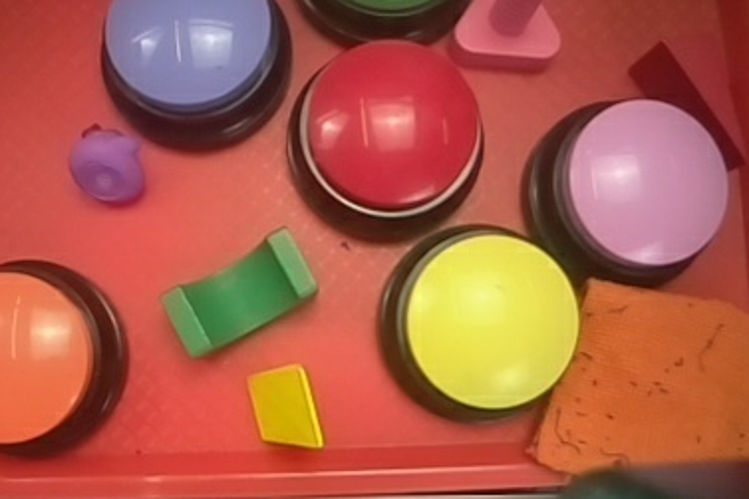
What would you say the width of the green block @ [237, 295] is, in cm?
3.0 centimetres, roughly.

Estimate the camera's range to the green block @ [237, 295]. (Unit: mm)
Looks like 288 millimetres.

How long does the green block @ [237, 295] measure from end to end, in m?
About 0.061 metres, I think.

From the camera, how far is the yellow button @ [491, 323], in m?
Maybe 0.264 metres.

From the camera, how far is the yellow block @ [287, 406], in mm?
The depth is 259 millimetres.

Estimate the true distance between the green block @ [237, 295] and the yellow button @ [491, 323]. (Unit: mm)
Just about 109 millimetres.

